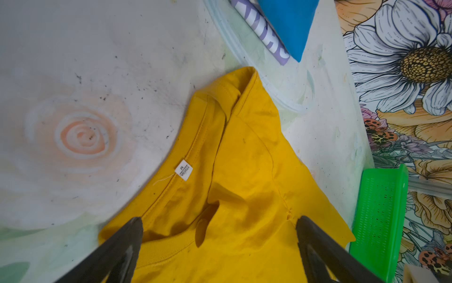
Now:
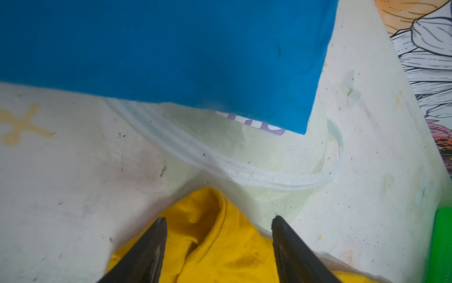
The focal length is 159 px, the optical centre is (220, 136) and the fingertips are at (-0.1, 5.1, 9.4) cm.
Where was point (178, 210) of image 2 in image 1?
[227, 78]
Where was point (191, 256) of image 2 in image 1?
[237, 105]
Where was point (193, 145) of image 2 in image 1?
[239, 48]
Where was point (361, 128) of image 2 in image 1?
[324, 86]
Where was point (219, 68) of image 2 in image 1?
out of view
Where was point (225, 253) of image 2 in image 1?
[256, 102]
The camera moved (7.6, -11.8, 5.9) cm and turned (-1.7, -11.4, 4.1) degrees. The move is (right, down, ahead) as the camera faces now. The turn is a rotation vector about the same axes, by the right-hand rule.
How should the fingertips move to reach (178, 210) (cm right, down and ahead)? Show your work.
In image 1: (227, 78)
Lens distortion: small
Corrected for the turn = (227, 78) rotated by (1.7, 11.4, -4.1) degrees = (255, 69)
Disparity in y = 69 - 210 = -141 px
Pixels from centre = 69 - 136 = -67 px
Depth = (focal length · move down - pixels from centre · move ahead) / disparity = (159 · (-11.8) - (-67) · 5.9) / (-141) = (-1876.2 - (-395.3)) / (-141) = -1480.9 / (-141) = 10.5 cm
Right of the camera ≈ -2.8 cm
Down from the camera ≈ 4.6 cm
Offset = (right, down, depth) - fingertips = (-2.8, 4.6, 10.5) - (-0.1, 5.1, 9.4) = (-2.7, -0.5, 1.1) cm
Between the fingers? maybe
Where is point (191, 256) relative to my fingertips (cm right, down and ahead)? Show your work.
In image 1: (237, 105)
Lens distortion: small
Corrected for the turn = (237, 105) rotated by (1.7, 11.4, -4.1) degrees = (268, 96)
Disparity in y = 96 - 256 = -160 px
Pixels from centre = 96 - 136 = -40 px
Depth = (focal length · move down - pixels from centre · move ahead) / disparity = (159 · (-11.8) - (-40) · 5.9) / (-160) = (-1876.2 - (-236)) / (-160) = -1640.2 / (-160) = 10.3 cm
Right of the camera ≈ -1.9 cm
Down from the camera ≈ 7.3 cm
Offset = (right, down, depth) - fingertips = (-1.9, 7.3, 10.3) - (-0.1, 5.1, 9.4) = (-1.8, 2.2, 0.9) cm
Between the fingers? no
